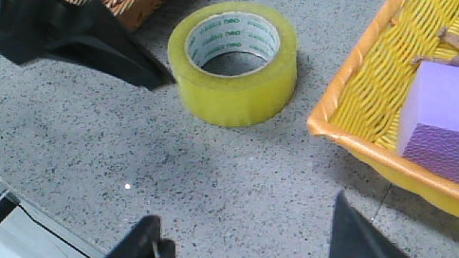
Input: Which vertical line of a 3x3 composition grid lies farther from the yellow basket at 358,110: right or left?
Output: left
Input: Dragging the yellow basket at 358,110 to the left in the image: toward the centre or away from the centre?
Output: toward the centre
